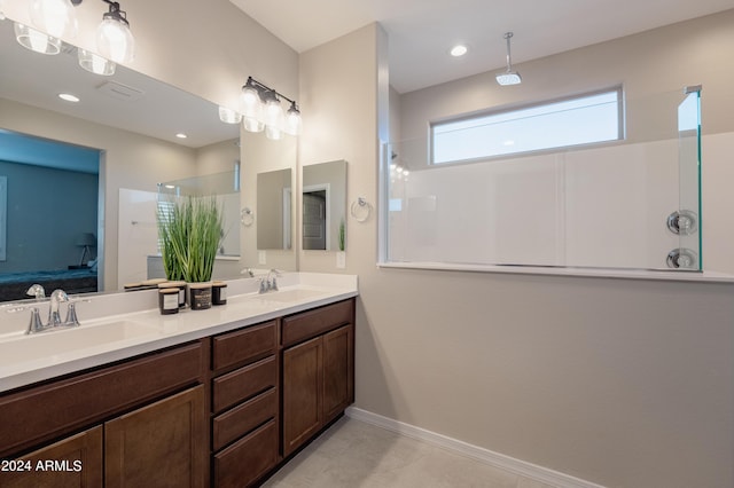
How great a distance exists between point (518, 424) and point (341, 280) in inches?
54.9

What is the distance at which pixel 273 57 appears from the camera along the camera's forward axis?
2.34 meters

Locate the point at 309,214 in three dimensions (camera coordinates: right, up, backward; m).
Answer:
(-0.46, 0.23, -2.51)

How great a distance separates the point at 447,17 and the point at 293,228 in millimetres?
1880

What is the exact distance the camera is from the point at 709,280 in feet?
4.48

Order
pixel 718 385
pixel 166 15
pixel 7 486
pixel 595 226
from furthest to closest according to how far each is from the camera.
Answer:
pixel 595 226 > pixel 166 15 > pixel 718 385 > pixel 7 486

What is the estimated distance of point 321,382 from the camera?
6.25ft

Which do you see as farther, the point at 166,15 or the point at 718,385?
the point at 166,15

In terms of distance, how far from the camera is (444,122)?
3240 millimetres

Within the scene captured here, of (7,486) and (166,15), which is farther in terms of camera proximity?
(166,15)

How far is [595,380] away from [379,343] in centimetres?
122

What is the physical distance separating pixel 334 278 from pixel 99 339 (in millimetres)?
1371

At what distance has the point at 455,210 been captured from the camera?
2.44 metres

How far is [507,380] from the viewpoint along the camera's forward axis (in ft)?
5.86

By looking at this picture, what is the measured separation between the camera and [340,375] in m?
2.10

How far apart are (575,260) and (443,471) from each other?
152 centimetres

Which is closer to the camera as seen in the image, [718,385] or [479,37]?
[718,385]

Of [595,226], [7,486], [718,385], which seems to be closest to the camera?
[7,486]

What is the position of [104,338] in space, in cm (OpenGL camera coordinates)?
(-110, -40, -133)

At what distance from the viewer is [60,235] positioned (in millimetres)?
1368

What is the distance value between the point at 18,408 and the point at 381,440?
1.75 m

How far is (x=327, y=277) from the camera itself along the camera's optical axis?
2.40m

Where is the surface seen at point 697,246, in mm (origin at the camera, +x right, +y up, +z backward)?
(1534, -13, -1466)
